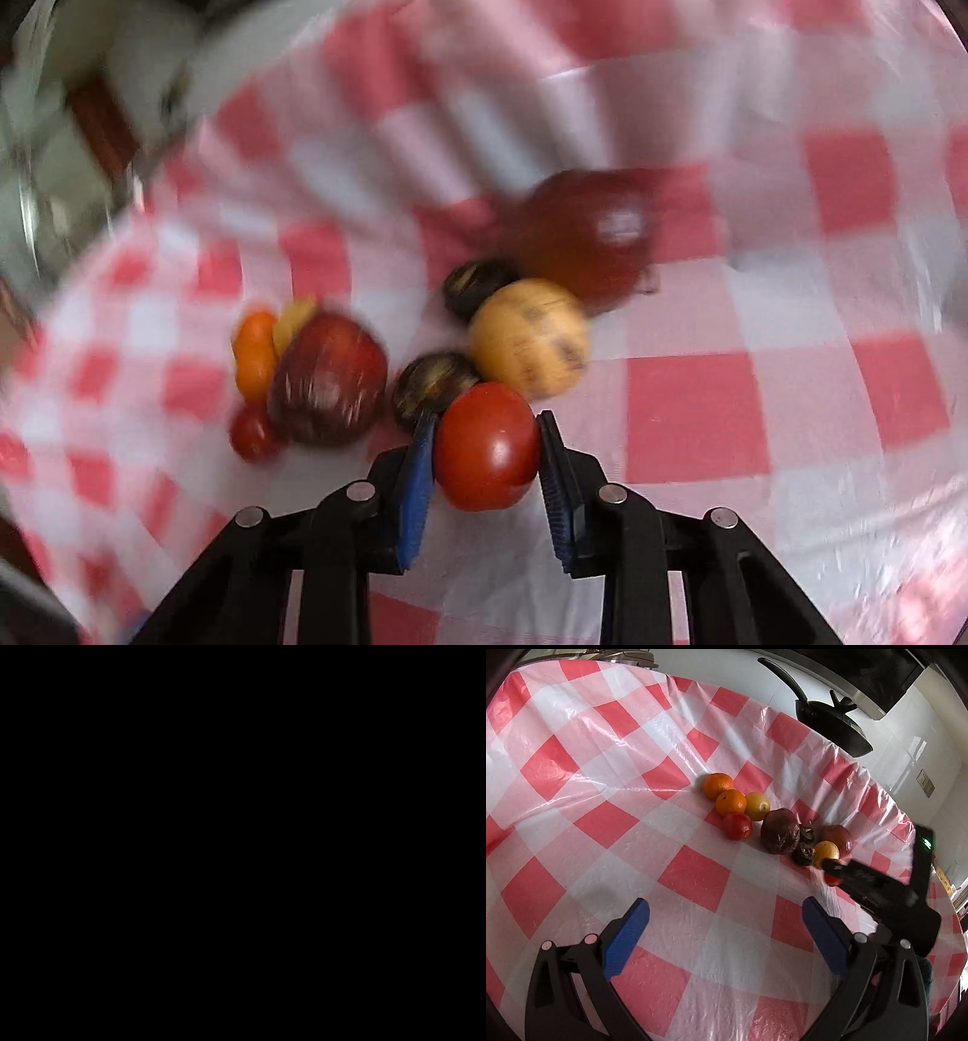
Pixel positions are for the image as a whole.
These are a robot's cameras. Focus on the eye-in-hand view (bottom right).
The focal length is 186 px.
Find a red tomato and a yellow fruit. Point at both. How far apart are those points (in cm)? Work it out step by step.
Red tomato: pixel (737, 826), depth: about 21.6 cm
Yellow fruit: pixel (826, 851), depth: about 25.6 cm
Offset across the image: about 14.5 cm
Depth offset = 25.6 - 21.6 = 4.0 cm
Total distance = sqrt(offset across the image^2 + depth offset^2) = sqrt(14.5^2 + 4.0^2) = 15.0 cm
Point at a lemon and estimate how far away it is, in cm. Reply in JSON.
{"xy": [758, 806], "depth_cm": 26.0}
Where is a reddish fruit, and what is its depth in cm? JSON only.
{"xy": [837, 836], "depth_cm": 27.9}
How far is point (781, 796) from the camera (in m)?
0.318
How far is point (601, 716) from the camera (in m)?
0.129
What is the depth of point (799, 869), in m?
0.251
